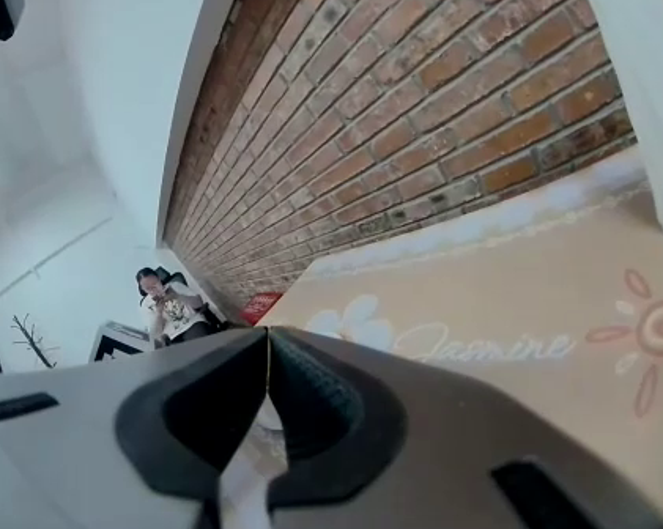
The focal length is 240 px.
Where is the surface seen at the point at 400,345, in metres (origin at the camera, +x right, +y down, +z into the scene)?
(0.081, 0.094, 0.285)

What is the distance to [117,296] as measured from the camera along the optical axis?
7.301 ft

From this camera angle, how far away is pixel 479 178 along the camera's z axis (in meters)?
0.469

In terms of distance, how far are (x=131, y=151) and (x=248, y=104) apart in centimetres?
110.8

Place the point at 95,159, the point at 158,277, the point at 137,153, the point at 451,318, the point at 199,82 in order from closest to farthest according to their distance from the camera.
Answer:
1. the point at 451,318
2. the point at 199,82
3. the point at 137,153
4. the point at 158,277
5. the point at 95,159

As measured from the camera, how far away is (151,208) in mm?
1509

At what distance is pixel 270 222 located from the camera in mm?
974

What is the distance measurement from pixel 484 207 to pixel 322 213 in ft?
1.518

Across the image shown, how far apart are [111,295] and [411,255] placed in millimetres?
3329

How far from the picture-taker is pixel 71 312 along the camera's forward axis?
6.008 ft

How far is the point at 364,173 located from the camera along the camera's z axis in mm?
597

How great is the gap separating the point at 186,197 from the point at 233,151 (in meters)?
0.792

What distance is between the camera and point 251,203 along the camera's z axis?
95.9 cm

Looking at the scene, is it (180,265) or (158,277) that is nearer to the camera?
(158,277)

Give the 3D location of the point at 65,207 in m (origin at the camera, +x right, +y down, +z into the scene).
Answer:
(-3.411, -0.568, 1.814)

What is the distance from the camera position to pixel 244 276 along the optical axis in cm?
157.5

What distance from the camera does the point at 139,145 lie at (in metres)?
0.914

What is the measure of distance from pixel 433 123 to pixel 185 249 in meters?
2.486

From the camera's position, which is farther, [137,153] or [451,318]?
[137,153]

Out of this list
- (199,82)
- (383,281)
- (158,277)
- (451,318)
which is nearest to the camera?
(451,318)

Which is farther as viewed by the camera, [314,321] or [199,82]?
[199,82]

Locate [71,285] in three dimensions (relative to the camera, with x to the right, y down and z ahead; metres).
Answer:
(-3.060, 0.464, 1.857)

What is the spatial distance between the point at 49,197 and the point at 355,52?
3.940m
